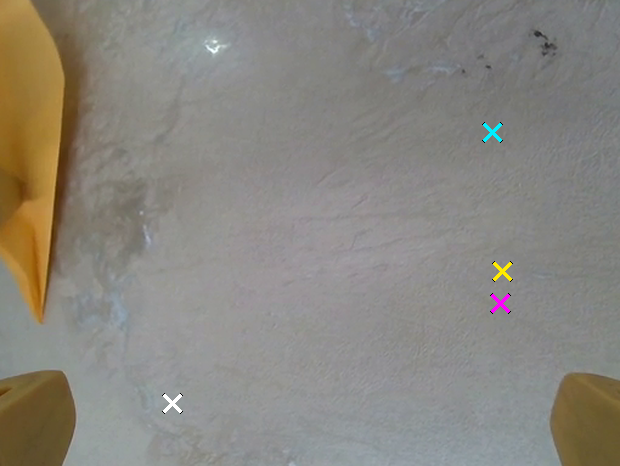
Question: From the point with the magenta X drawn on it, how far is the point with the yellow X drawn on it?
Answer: 1.0 cm

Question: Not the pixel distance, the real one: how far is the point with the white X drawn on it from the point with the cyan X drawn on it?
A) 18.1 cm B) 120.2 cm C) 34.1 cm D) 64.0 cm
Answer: A

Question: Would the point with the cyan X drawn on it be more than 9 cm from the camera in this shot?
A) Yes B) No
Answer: A

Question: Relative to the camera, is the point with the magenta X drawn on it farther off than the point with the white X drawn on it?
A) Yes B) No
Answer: B

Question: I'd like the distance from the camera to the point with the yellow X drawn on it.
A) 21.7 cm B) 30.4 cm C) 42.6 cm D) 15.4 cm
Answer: D

